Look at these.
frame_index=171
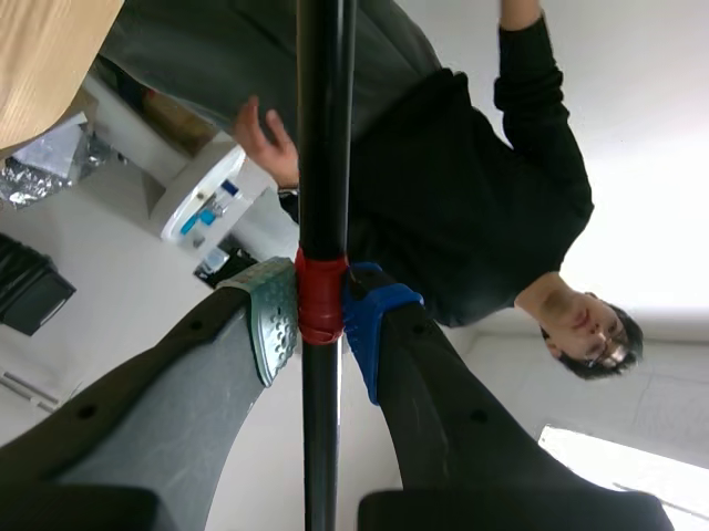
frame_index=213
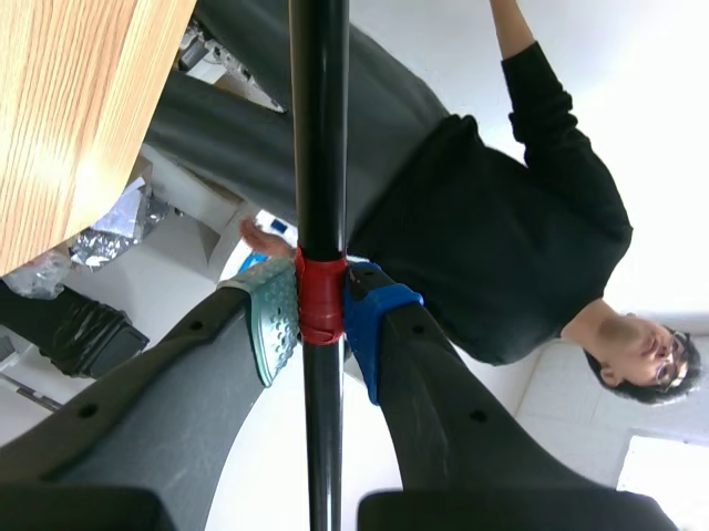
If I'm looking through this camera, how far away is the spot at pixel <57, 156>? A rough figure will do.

About 30 centimeters

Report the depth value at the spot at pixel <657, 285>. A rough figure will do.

About 174 centimeters

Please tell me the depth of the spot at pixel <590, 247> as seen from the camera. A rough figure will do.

About 79 centimeters

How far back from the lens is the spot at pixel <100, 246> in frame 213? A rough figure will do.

About 166 centimeters

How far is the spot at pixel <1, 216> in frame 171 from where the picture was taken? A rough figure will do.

About 179 centimeters

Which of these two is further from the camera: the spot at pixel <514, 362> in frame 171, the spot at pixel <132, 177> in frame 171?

The spot at pixel <514, 362> in frame 171

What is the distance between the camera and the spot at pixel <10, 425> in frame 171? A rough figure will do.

About 173 centimeters

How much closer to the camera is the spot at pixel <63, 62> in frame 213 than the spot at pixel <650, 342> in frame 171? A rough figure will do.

154 centimeters

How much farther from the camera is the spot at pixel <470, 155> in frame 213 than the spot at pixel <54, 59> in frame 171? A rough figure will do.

50 centimeters

